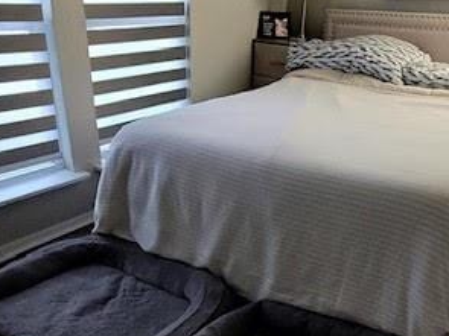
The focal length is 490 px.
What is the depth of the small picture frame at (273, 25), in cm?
371.9
